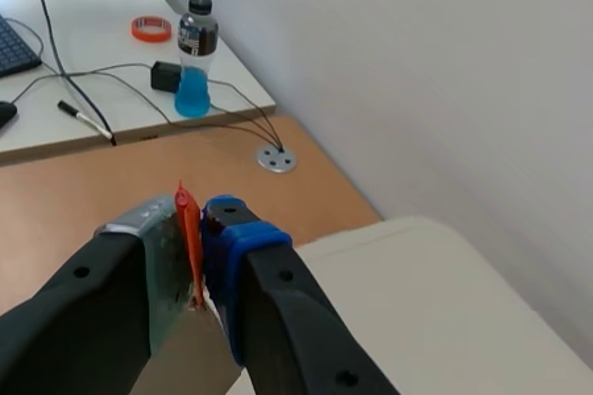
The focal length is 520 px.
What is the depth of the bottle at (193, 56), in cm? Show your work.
True span ≈ 5.6 cm
Edges: (181, 56), (213, 57)
Span in the image = √((213 - 181)² + (57 - 56)²) = 32 px
Depth = focal length · true span / span in the image = 520 · 5.6 / 32 = 91.0 cm
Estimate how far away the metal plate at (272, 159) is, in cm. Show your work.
True span ≈ 7.2 cm
Edges: (257, 155), (296, 164)
Span in the image = √((296 - 257)² + (164 - 155)²) = 40 px
Depth = focal length · true span / span in the image = 520 · 7.2 / 40 = 93.6 cm
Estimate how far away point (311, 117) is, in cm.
98.9
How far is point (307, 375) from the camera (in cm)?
6.5
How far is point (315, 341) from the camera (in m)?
0.07
